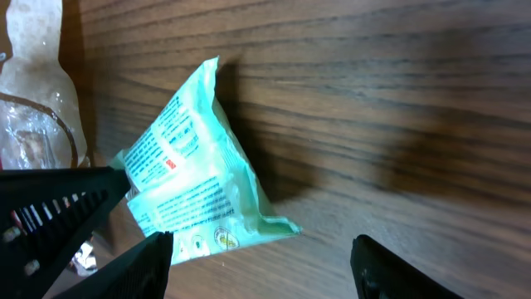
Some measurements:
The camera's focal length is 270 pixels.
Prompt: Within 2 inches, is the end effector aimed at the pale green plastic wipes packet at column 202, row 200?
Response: Yes.

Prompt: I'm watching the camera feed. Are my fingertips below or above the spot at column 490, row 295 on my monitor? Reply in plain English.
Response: The fingertips appear above the spot at column 490, row 295 in the picture.

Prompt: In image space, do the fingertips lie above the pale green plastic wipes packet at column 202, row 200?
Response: No.

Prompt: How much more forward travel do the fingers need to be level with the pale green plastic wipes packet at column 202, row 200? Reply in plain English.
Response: The axial distance from the jaws to the pale green plastic wipes packet at column 202, row 200 is 3.1 centimeters.

